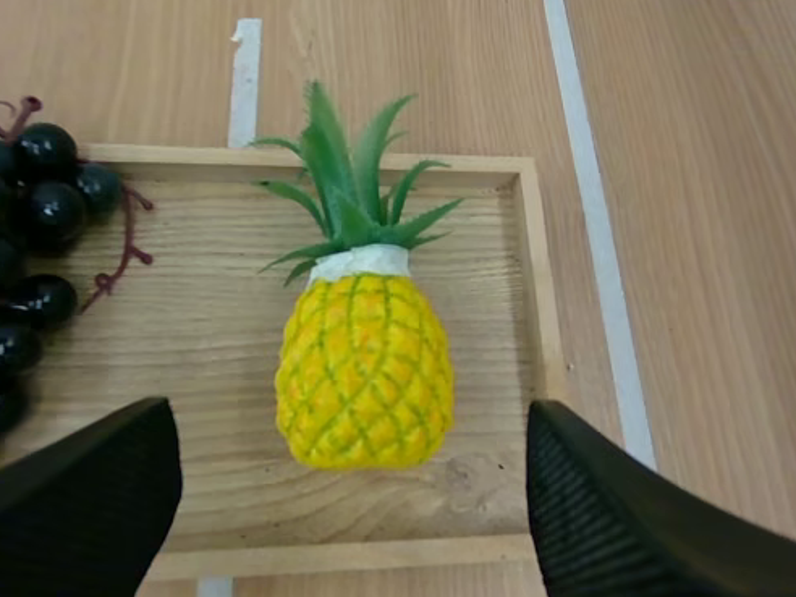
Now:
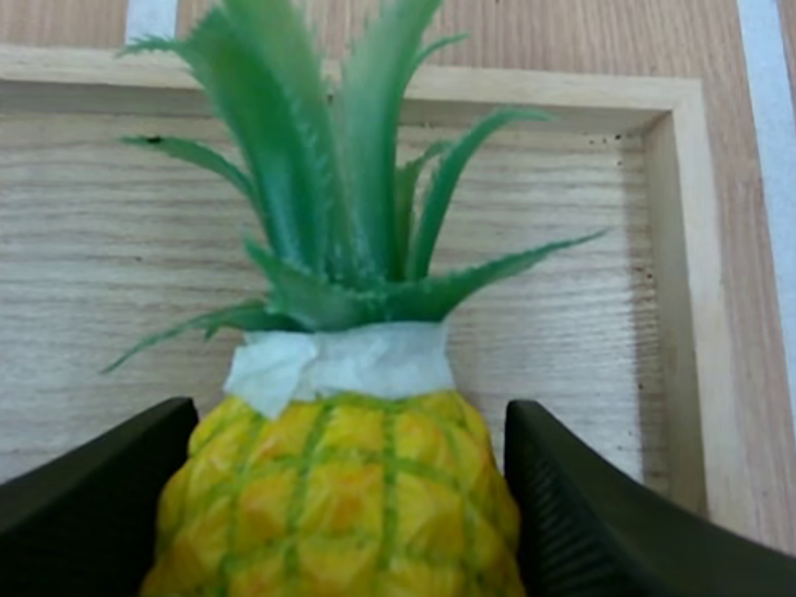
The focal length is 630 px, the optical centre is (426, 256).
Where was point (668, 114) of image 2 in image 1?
[518, 174]
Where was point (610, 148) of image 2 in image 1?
[493, 195]
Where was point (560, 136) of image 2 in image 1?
[466, 190]
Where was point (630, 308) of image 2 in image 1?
[506, 276]
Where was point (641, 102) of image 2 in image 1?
[503, 169]
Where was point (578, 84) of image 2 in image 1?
[471, 161]
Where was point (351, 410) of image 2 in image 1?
[368, 277]
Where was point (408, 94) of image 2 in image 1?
[384, 167]
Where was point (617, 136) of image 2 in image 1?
[496, 189]
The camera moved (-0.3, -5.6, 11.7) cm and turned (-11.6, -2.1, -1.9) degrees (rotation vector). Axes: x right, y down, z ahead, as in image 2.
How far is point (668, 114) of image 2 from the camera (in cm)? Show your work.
Match in image 1: (518, 174)
Lens distortion: small
Corrected for the turn = (518, 174) rotated by (11.6, 2.1, 1.9) degrees = (552, 42)
Shift in x = 552 − 668 = -116 px
Pixels from centre = 552 − 426 = 126 px
Depth = (focal length × move right − pixels from centre × move ahead) / shift = (630 × (-0.3) − 126 × 11.7) / (-116) = (-189 − 1474.2) / (-116) = -1663.2 / (-116) = 14.3 cm
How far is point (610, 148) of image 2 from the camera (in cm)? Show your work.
Match in image 1: (493, 195)
Lens distortion: small
Corrected for the turn = (493, 195) rotated by (11.6, 2.1, 1.9) degrees = (524, 64)
Shift in x = 524 − 610 = -86 px
Pixels from centre = 524 − 426 = 98 px
Depth = (focal length × move right − pixels from centre × move ahead) / shift = (630 × (-0.3) − 98 × 11.7) / (-86) = (-189 − 1146.6) / (-86) = -1335.6 / (-86) = 15.5 cm
